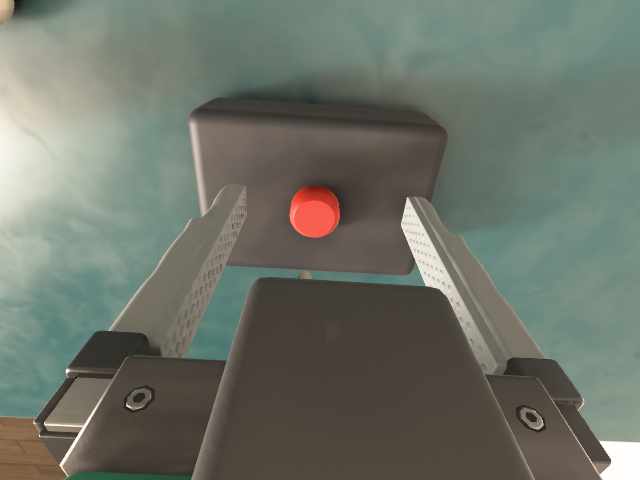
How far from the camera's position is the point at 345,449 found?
0.030 meters

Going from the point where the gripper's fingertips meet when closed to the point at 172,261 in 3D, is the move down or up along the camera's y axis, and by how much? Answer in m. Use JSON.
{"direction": "down", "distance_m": 0.024}

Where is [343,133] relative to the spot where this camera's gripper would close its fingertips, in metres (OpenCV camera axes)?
(0.009, -0.038, 0.001)

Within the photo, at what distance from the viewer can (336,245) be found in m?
0.205

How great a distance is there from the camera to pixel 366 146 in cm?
17.2

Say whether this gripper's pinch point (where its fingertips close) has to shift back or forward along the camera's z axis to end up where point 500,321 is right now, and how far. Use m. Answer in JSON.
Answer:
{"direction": "back", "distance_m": 0.077}

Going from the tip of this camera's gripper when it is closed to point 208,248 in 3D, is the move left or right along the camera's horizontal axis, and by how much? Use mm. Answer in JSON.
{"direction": "left", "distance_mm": 41}

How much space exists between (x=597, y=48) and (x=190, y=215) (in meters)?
0.284

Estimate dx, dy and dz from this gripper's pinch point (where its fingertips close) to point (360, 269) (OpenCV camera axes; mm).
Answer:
(24, 37, 47)

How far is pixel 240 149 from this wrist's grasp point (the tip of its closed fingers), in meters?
0.055

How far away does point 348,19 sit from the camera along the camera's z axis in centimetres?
18.5

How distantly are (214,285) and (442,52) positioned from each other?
0.605ft

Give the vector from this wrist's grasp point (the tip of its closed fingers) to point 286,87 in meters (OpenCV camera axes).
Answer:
(-0.024, -0.077, 0.036)

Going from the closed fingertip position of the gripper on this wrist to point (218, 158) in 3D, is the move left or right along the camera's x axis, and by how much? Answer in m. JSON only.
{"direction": "left", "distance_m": 0.058}

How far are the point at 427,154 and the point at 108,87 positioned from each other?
19.8 cm

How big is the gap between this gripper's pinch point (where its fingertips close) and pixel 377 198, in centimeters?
3.7

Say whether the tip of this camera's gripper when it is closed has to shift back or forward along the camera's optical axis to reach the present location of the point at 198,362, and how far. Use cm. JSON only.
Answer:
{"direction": "back", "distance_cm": 10.6}

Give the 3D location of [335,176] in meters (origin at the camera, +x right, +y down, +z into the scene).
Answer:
(0.009, -0.035, 0.181)

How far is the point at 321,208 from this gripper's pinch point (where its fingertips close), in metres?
0.008

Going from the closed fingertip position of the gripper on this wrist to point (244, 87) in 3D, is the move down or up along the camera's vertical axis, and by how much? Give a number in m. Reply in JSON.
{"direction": "up", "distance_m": 0.077}
